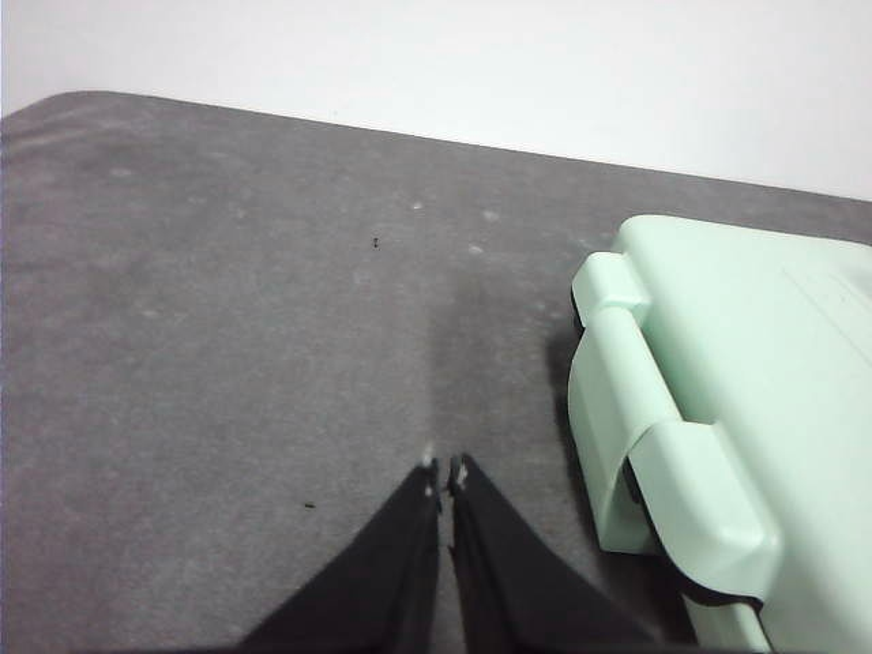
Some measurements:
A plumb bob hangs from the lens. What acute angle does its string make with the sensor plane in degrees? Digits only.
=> 33
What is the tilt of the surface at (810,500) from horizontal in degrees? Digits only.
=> 16
